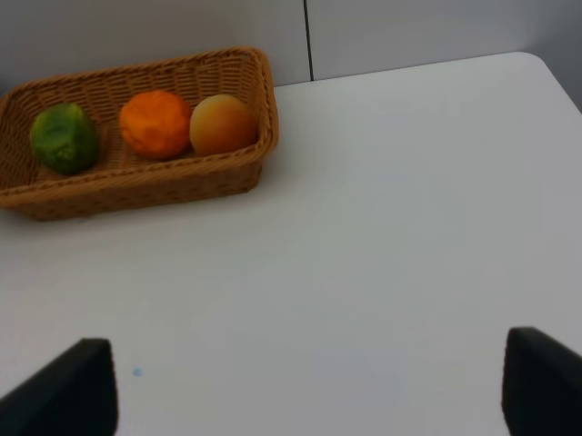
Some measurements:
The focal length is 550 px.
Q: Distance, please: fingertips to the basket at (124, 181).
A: Approx. 40 cm
